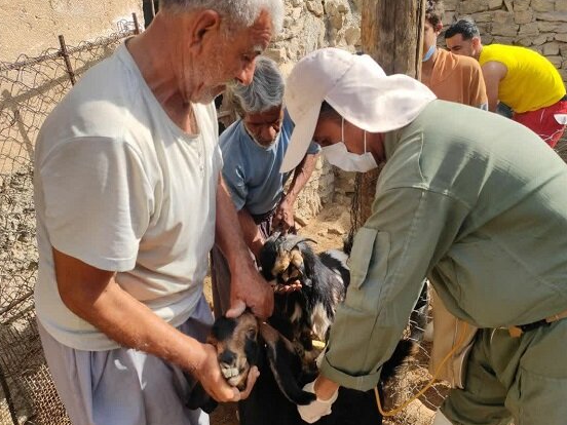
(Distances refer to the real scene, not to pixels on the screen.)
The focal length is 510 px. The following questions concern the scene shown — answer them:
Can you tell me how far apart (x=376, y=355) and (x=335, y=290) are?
0.70 metres

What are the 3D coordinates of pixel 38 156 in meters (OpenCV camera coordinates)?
(-0.65, -0.15, 1.37)

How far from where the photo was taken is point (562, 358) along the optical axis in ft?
5.50

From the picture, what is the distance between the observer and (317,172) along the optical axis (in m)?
6.15

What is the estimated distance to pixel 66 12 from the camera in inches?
113

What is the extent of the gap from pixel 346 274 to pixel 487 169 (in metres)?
1.17

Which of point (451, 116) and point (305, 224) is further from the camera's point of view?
point (305, 224)

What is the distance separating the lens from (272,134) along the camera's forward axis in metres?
2.82

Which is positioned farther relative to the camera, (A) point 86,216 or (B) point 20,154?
(B) point 20,154

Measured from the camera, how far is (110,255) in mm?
1341

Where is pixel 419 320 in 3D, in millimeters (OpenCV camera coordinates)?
(907, 722, 3379)

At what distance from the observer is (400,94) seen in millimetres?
1616

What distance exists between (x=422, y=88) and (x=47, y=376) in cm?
256

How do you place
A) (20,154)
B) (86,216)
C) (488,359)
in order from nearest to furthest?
(86,216) < (488,359) < (20,154)

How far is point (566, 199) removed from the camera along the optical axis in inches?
61.0

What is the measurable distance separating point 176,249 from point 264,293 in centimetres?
49

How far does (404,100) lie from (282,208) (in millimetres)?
1647

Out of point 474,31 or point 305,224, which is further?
point 305,224

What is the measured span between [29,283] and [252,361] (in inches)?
63.7

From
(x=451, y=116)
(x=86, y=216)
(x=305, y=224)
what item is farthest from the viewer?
(x=305, y=224)

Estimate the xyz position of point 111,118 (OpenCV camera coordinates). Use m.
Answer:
(-0.44, -0.24, 1.32)

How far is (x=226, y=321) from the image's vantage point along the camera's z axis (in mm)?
1828

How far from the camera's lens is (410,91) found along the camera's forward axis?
1636mm
